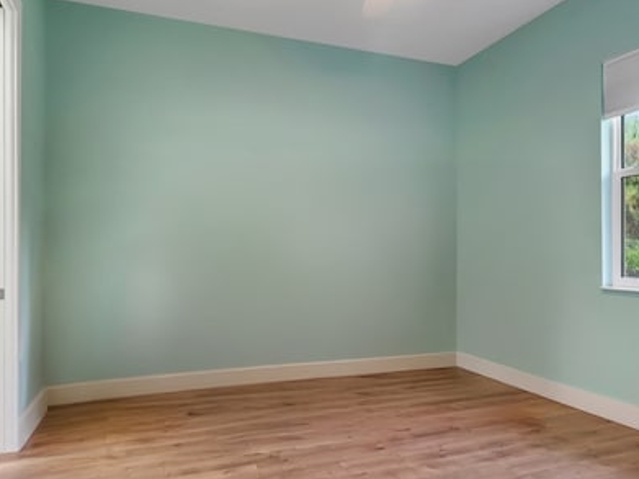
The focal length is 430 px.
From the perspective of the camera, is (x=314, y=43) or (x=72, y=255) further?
(x=314, y=43)

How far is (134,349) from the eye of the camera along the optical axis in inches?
127

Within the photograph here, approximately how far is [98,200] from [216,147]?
0.95 m

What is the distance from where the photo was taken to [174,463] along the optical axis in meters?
2.08

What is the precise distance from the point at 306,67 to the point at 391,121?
89 cm

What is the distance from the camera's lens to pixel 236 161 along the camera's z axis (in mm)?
3562

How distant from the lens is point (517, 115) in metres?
3.53

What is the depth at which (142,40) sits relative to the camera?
343 centimetres

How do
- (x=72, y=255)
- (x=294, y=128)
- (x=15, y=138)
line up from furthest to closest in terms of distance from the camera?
(x=294, y=128), (x=72, y=255), (x=15, y=138)

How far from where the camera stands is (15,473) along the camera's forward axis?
199 cm

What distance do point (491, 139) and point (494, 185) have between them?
41cm

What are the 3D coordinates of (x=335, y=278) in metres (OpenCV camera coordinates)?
(0.15, 0.37, 3.77)

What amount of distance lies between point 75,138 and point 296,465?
2.72 m

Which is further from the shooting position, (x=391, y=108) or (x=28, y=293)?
(x=391, y=108)

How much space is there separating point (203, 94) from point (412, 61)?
1.95m

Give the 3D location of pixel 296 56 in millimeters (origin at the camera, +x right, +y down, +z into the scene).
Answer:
(-183, -1517, 3786)

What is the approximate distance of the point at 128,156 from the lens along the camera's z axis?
10.9ft

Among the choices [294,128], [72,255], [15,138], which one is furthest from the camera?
[294,128]

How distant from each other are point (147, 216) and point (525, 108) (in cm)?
307

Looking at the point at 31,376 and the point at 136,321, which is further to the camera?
the point at 136,321

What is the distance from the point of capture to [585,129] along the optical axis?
295 centimetres

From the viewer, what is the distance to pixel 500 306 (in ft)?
11.7

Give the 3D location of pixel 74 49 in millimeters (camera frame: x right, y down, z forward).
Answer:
(-1745, -1331, 3278)
